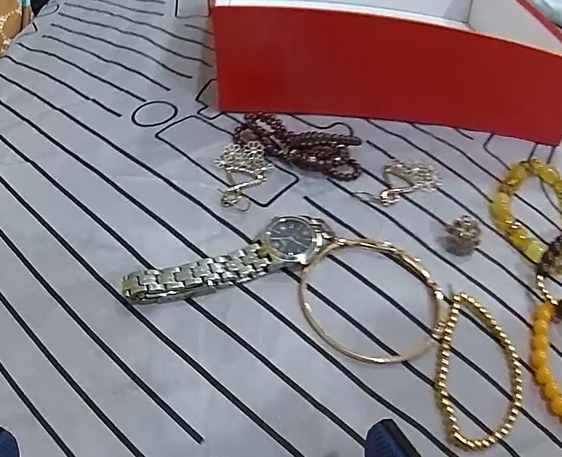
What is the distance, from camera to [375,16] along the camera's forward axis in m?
0.20

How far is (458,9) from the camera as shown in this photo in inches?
14.40

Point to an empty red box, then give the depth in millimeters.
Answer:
(392, 62), 224 millimeters

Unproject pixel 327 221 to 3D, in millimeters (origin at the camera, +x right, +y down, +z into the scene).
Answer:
(22, -3, 204)

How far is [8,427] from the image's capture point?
13.1cm

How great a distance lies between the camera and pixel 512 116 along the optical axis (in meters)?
0.25

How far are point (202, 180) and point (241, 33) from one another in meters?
0.08

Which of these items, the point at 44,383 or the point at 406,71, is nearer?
the point at 44,383

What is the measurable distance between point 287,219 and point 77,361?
0.11 m

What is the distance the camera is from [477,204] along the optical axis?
221 millimetres

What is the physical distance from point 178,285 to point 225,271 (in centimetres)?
2.0

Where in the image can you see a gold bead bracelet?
[480,375]

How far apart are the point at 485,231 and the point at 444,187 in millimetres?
31

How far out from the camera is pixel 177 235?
193mm

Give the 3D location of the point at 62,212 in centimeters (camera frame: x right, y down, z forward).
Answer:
(-10.3, -1.0, 19.5)

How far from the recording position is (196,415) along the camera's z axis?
0.471ft

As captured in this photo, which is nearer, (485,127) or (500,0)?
(485,127)

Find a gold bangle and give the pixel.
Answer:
[367, 302]

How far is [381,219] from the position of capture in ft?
0.68

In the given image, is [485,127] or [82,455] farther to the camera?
[485,127]

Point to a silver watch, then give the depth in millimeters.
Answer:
(218, 266), 180 millimeters
